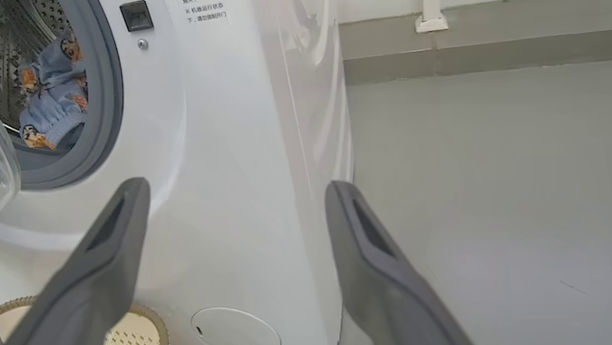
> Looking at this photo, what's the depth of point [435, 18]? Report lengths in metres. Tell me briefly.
The camera is separated from point [435, 18] by 1.05 m.
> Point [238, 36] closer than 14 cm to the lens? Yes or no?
no
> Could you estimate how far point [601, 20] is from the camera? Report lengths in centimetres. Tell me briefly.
Relative to the camera, point [601, 20] sits at a depth of 99 cm.
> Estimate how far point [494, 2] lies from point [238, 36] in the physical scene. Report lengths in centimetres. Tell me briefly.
The real-world distance between point [238, 36] and point [494, 2] is approximately 103 cm.
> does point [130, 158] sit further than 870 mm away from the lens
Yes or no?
no
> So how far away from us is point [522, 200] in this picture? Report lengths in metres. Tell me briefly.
The estimated depth of point [522, 200] from the camera is 0.73 m.
